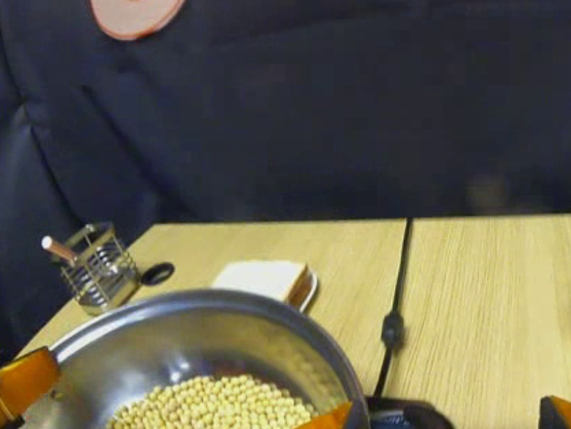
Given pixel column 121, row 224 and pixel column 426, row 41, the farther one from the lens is pixel column 121, row 224.
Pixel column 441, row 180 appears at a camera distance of 57.3 cm.
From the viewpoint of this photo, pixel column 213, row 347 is 30.4 cm away.
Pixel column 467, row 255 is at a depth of 45.7 cm.
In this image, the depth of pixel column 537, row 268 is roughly 39.7 cm.
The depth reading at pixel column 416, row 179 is 58.7 cm.
